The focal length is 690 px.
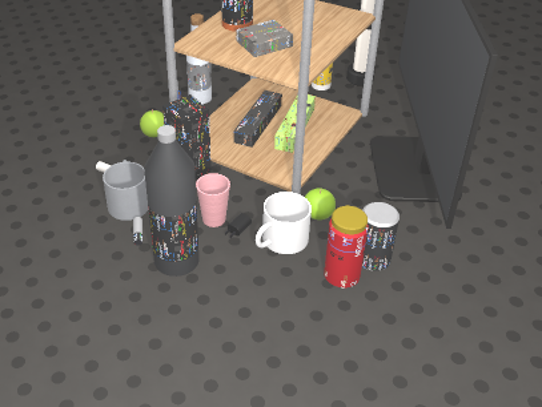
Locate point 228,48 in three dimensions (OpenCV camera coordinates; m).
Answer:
(-0.089, -0.325, 1.417)

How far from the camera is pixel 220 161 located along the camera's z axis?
61.10 inches

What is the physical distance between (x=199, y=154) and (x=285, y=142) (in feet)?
0.73

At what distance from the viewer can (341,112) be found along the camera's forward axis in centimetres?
171.1

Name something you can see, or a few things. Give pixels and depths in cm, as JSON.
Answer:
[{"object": "jar", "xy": [345, 246], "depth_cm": 122.2}, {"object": "box", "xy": [264, 37], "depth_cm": 139.4}, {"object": "can", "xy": [380, 236], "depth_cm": 126.8}]

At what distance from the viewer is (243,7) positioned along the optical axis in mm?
1439

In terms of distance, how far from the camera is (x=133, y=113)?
1.70 metres

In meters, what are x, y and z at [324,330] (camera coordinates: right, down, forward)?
(0.090, 0.219, 1.227)

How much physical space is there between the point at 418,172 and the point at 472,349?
0.45m

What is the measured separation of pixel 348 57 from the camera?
1924 mm

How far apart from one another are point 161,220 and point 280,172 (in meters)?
0.40

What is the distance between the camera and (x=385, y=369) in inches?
46.27

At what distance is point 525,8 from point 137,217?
144.5cm

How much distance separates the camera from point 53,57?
6.214ft

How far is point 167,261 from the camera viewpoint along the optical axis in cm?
127.7
